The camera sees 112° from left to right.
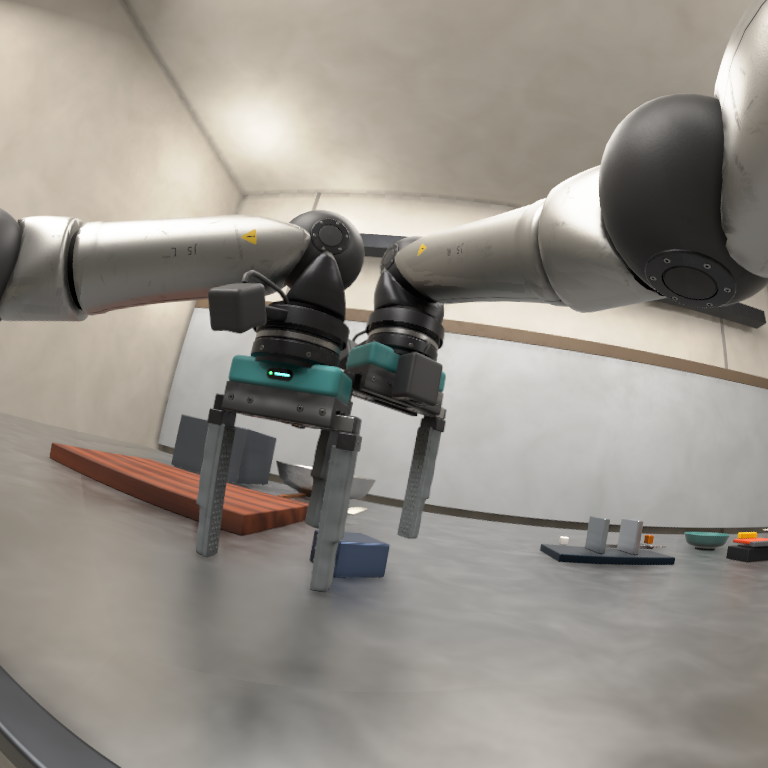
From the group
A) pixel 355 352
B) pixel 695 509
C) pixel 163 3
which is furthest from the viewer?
pixel 695 509

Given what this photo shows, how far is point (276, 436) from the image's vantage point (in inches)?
85.69

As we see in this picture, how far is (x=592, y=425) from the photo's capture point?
197.4 cm

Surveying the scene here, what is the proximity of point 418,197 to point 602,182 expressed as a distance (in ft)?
9.056

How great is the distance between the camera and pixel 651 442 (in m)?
1.897

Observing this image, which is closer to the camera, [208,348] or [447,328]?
[447,328]

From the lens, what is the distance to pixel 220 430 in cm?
26.3

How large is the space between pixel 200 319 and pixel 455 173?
195.9 centimetres

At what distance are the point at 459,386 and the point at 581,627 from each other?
76.57 inches

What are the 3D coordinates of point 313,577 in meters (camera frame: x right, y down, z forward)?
(-0.046, 0.127, 0.234)

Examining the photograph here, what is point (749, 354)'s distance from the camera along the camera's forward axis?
198.9 centimetres

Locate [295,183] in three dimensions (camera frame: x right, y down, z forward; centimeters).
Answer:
(-66.0, -149.6, 261.7)

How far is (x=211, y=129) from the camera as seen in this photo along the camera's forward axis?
207.7cm

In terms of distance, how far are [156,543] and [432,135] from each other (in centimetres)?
241.2

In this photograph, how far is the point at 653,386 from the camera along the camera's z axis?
6.474ft

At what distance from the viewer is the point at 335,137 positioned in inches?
83.47

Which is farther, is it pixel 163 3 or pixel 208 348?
pixel 208 348

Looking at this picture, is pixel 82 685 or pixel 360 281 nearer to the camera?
pixel 82 685

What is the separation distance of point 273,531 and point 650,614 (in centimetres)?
38.1

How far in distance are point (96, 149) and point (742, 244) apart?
2280 millimetres

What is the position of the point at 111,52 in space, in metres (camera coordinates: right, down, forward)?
(-1.388, -1.688, 1.130)

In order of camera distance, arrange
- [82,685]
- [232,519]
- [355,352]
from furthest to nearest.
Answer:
[232,519]
[355,352]
[82,685]

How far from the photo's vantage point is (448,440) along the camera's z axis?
6.750 ft
